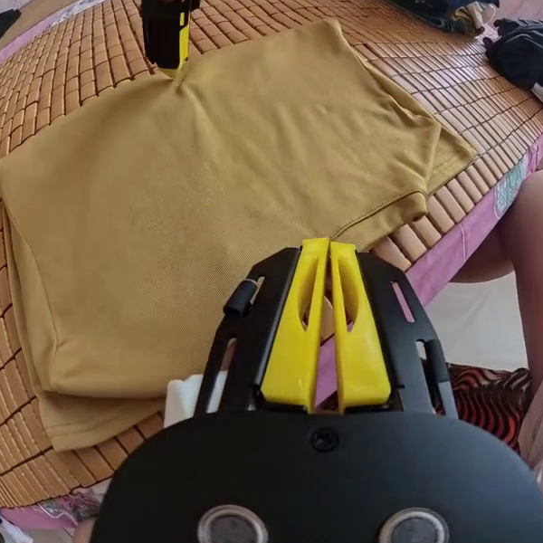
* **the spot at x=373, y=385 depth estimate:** 6 cm
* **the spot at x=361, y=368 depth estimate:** 7 cm
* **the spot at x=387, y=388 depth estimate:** 6 cm
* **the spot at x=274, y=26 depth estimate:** 27 cm
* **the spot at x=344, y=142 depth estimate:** 21 cm
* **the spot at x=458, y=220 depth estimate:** 20 cm
